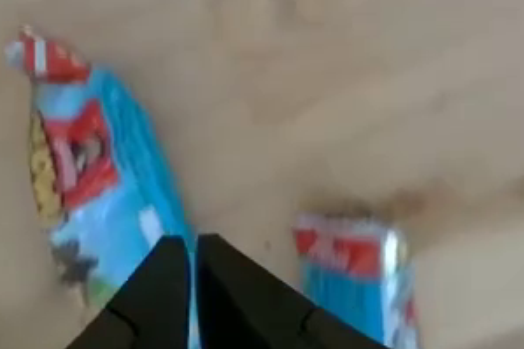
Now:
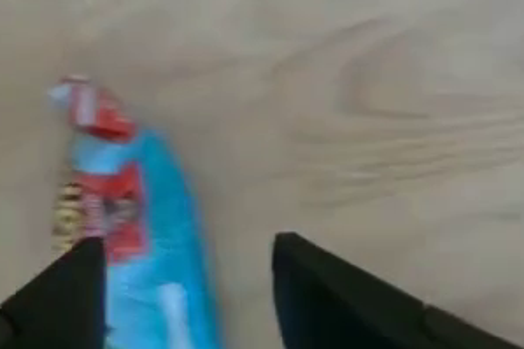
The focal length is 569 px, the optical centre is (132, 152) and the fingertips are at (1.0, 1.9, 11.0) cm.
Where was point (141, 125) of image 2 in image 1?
[95, 64]
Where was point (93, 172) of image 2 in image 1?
[58, 117]
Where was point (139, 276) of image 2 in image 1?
[113, 208]
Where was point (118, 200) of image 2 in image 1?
[84, 140]
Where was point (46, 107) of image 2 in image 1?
[4, 64]
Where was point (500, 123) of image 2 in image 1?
[424, 17]
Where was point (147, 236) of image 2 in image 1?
[116, 169]
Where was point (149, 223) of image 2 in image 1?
[117, 156]
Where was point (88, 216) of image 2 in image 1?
[59, 159]
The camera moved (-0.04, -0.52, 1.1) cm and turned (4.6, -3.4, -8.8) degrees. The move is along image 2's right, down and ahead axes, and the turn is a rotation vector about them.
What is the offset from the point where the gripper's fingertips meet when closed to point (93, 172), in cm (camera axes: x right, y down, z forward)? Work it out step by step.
Same point in image 1: (58, 117)
Lens distortion: small
With the camera's turn undone = (58, 117) rotated by (-4.6, 3.4, 8.8) degrees = (95, 154)
Parallax in y = 154 - 172 = -18 px
Pixels from centre = 154 - 152 = 2 px
Depth = (focal length · move down - pixels from centre · move ahead) / parallax = (569 · (-0.52) - 2 · 1.1) / (-18) = (-295.88 - 2.2) / (-18) = -298.08 / (-18) = 16.6 cm
Right of the camera = (x - centre x) · depth / focal length = (93 - 132) · 16.6 / 569 = -1.1 cm
Down from the camera = (y - centre y) · depth / focal length = (172 - 152) · 16.6 / 569 = 0.6 cm
Offset = (right, down, depth) - fingertips = (-1.1, 0.6, 16.6) - (1.0, 1.9, 11.0) = (-2.1, -1.3, 5.6) cm
Would the fingertips close on that exact spot? no
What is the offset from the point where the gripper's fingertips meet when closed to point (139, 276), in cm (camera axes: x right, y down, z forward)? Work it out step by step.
Same point in image 1: (113, 208)
Lens distortion: small
With the camera's turn undone = (113, 208) rotated by (-4.6, 3.4, 8.8) degrees = (135, 253)
Parallax in y = 253 - 276 = -23 px
Pixels from centre = 253 - 152 = 101 px
Depth = (focal length · move down - pixels from centre · move ahead) / parallax = (569 · (-0.52) - 101 · 1.1) / (-23) = (-295.88 - 111.1) / (-23) = -406.98 / (-23) = 17.7 cm
Right of the camera = (x - centre x) · depth / focal length = (139 - 132) · 17.7 / 569 = 0.2 cm
Down from the camera = (y - centre y) · depth / focal length = (276 - 152) · 17.7 / 569 = 3.9 cm
Offset = (right, down, depth) - fingertips = (0.2, 3.9, 17.7) - (1.0, 1.9, 11.0) = (-0.8, 2.0, 6.7) cm
Would the fingertips close on that exact spot? no
